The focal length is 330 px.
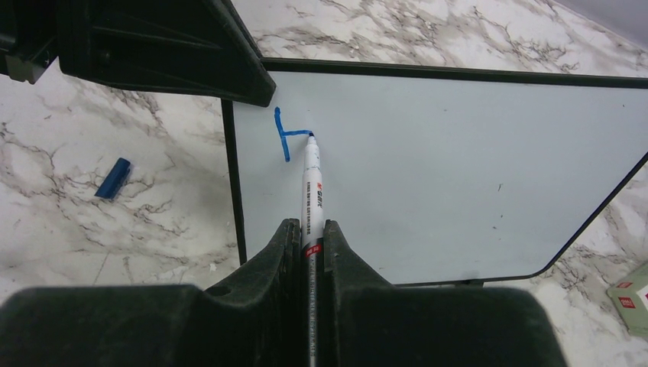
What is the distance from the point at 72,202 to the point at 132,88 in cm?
22.8

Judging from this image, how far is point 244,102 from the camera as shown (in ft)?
0.55

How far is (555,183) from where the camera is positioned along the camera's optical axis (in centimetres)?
24.6

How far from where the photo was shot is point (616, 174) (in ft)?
0.81

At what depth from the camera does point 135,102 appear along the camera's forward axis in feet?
1.10

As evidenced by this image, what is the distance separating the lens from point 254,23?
1.263 ft

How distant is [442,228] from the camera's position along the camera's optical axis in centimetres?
26.6

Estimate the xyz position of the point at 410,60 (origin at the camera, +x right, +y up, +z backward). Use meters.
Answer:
(0.106, 0.156, -0.413)

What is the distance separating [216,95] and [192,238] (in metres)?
0.20

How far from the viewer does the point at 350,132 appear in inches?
7.63

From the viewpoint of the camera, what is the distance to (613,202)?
41.9 cm

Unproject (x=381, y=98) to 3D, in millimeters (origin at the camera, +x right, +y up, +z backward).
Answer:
(31, 48, -182)

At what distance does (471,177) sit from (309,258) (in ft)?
0.57

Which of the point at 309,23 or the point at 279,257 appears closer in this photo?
the point at 279,257

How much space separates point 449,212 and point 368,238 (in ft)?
0.21

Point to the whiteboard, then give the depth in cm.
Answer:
(458, 169), 22.5 cm

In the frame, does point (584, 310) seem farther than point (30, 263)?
Yes

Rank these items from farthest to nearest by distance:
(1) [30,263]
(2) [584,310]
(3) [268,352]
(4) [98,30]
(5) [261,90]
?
1. (2) [584,310]
2. (1) [30,263]
3. (5) [261,90]
4. (4) [98,30]
5. (3) [268,352]
